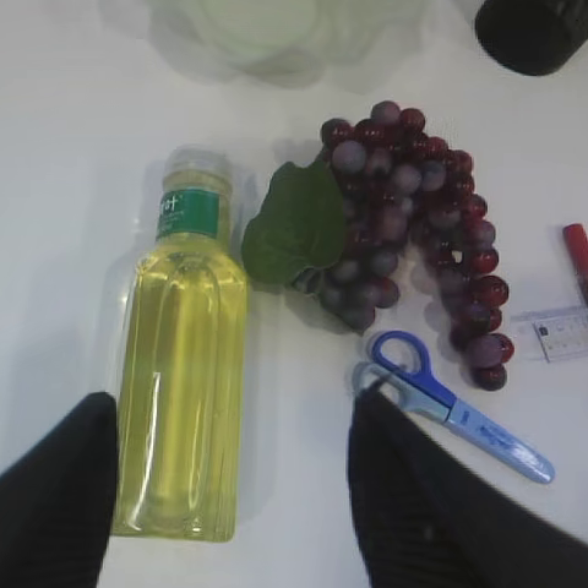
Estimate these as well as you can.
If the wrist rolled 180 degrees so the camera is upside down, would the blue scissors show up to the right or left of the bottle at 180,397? left
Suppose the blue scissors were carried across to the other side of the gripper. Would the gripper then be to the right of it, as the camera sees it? yes
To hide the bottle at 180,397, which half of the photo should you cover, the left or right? left
